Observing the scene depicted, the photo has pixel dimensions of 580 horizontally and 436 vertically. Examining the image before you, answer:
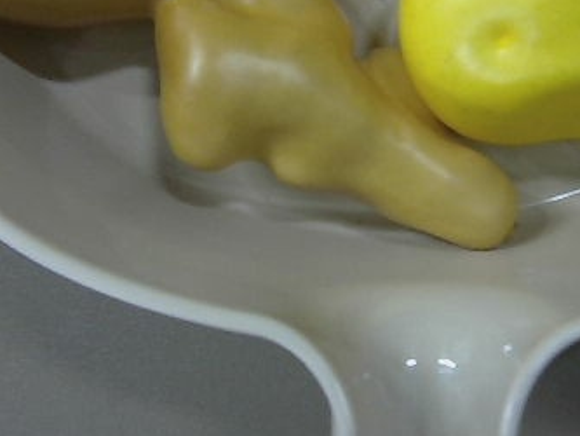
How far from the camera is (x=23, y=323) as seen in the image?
0.778ft

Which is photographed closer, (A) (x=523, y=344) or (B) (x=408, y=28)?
(A) (x=523, y=344)

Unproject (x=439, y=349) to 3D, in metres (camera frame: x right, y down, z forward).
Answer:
(0.025, 0.022, 0.138)

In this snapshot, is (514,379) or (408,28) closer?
(514,379)

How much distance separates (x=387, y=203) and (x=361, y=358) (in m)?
0.042

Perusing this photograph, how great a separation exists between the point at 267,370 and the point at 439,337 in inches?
3.63

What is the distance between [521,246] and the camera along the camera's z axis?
0.551 ft

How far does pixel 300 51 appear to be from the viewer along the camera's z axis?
0.526 feet

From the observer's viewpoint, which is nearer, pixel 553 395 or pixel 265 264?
pixel 265 264

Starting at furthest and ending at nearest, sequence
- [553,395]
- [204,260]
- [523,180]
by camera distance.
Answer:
[553,395] > [523,180] > [204,260]

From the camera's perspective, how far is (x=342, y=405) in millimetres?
129

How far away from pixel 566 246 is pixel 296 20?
7.2 centimetres

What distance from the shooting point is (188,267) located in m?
0.153

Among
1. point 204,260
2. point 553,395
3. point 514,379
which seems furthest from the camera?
point 553,395

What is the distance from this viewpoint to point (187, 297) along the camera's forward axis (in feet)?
0.457

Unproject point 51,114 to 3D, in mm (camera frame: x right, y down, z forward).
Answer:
(-52, -23, 183)

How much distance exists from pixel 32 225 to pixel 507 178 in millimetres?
94

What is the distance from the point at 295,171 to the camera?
168mm

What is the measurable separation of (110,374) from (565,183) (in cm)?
13.3

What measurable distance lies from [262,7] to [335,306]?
0.204 ft

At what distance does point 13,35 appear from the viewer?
185 mm

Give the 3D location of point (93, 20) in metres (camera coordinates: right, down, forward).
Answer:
(-0.042, -0.042, 0.175)

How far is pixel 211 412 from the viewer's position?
228 mm
